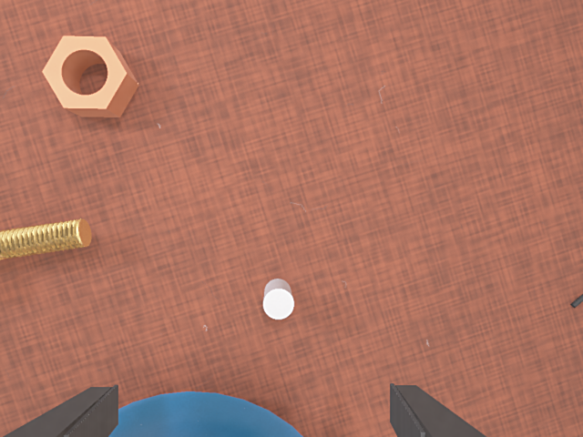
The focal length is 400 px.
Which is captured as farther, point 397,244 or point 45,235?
point 397,244

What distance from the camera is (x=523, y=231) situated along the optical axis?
0.249 m

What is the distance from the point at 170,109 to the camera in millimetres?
237

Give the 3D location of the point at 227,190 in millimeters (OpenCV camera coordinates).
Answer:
(-39, -17, 240)

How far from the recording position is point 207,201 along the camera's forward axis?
0.239 m

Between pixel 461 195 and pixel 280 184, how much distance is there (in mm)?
112

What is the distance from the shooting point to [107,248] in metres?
0.237

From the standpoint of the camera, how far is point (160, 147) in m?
0.237

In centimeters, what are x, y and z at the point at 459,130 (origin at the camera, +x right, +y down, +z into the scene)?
(10.4, -5.4, 24.6)

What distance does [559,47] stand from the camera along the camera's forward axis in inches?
9.77

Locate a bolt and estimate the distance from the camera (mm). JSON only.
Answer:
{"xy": [44, 238], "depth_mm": 209}

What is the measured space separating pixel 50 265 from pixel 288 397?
0.533 ft

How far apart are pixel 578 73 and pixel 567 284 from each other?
0.435 ft

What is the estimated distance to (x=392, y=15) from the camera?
24.3cm

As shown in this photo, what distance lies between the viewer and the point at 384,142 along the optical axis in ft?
0.800

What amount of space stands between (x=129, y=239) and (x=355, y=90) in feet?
0.534

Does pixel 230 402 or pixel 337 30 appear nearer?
pixel 230 402

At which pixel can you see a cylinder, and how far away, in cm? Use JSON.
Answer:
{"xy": [278, 299], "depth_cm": 21.0}

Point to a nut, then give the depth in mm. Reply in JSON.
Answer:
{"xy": [75, 66], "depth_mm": 224}
